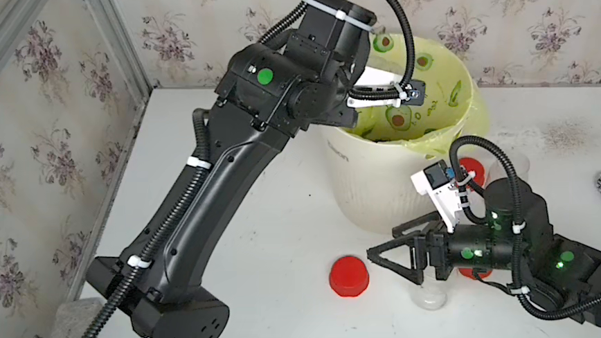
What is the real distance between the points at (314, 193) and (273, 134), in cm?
59.5
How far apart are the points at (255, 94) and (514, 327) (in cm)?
65.3
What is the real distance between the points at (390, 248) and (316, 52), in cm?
28.6
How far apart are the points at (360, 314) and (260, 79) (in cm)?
56.9
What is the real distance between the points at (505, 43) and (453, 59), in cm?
37.5
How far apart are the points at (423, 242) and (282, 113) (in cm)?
27.2
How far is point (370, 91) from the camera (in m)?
0.595
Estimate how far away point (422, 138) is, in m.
0.749
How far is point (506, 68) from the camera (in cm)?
124.9
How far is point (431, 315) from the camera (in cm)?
88.1
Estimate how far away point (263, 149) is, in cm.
44.8
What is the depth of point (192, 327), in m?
0.460
